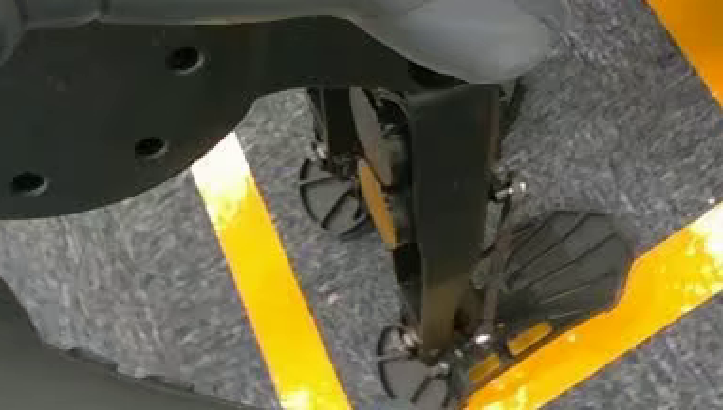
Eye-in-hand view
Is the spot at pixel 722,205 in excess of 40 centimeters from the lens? yes
